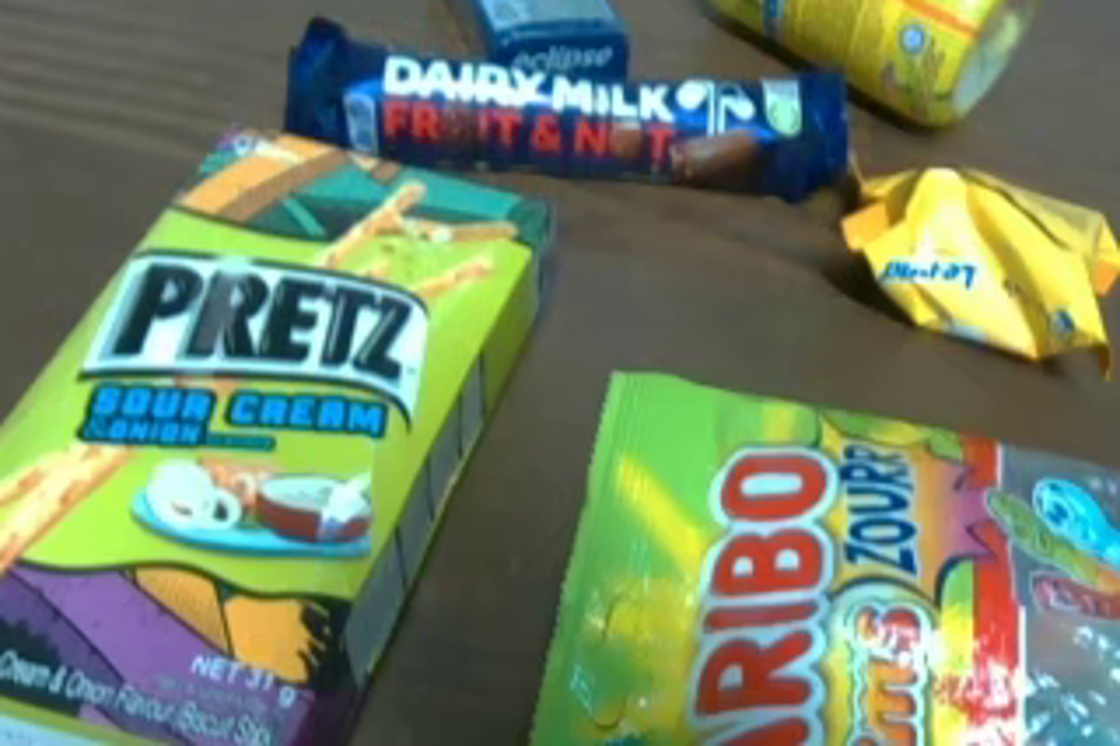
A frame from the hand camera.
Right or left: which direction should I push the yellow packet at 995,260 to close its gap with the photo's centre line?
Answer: left
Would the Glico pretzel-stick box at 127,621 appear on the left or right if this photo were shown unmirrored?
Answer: left
